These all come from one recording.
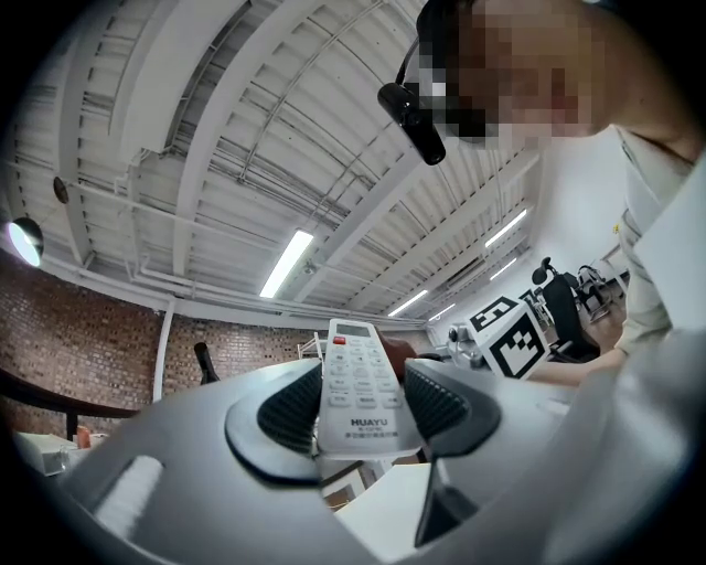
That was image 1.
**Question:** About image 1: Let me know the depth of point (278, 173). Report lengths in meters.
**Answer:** 1.54

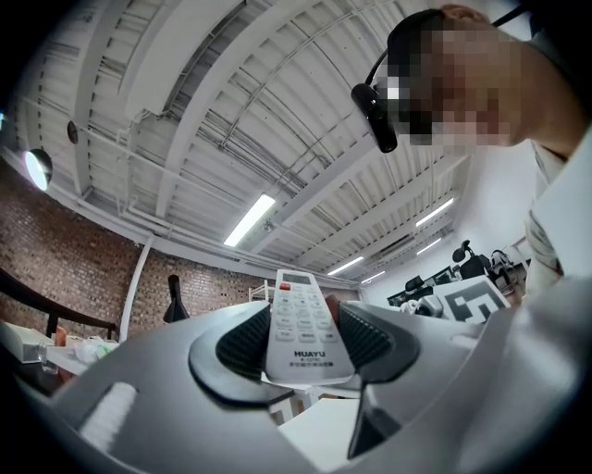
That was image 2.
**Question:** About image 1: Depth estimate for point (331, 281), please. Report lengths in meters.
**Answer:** 3.29

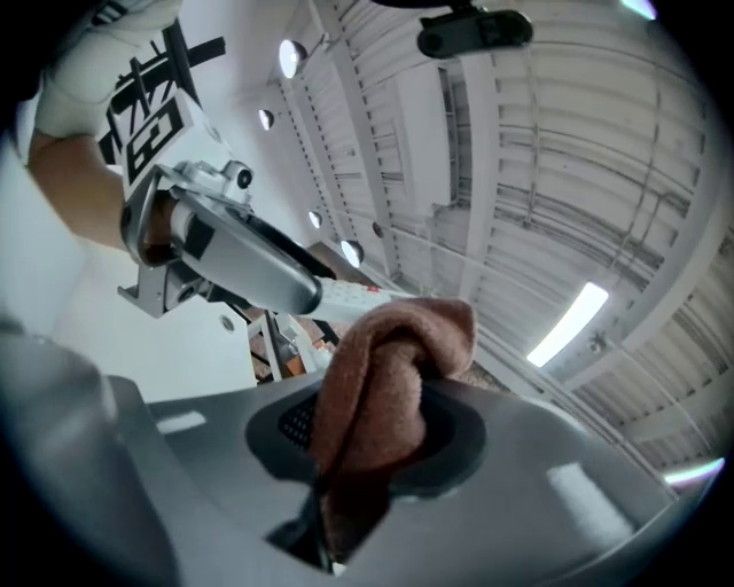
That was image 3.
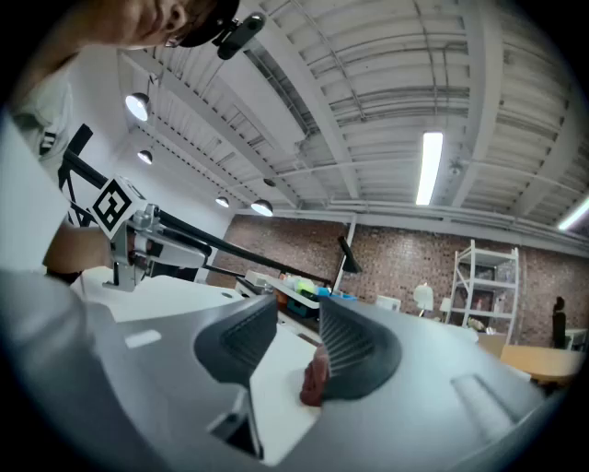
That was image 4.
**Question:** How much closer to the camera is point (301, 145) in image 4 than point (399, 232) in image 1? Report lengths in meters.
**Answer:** 0.55

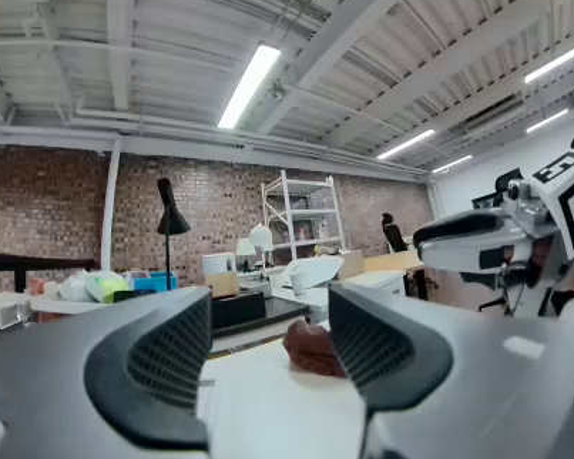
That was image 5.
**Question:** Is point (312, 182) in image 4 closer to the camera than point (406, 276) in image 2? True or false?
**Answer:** true

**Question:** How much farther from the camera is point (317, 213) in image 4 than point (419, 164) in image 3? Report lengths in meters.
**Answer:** 1.92

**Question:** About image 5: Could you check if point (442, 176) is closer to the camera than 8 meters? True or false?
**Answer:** true

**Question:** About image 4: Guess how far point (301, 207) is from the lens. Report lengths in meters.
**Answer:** 4.28

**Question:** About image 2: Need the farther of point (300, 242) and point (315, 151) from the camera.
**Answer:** point (300, 242)

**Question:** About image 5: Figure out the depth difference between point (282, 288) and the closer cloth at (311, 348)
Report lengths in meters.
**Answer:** 0.83

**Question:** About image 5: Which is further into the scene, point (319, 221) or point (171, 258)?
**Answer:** point (319, 221)

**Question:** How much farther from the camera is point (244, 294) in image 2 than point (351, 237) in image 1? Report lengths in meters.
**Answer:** 0.57

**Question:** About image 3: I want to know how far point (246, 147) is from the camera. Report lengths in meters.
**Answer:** 3.74

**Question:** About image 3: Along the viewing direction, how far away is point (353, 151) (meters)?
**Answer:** 2.96

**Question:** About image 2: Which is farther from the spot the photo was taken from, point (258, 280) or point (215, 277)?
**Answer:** point (258, 280)

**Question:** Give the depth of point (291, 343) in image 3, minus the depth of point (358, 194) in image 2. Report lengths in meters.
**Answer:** -1.72

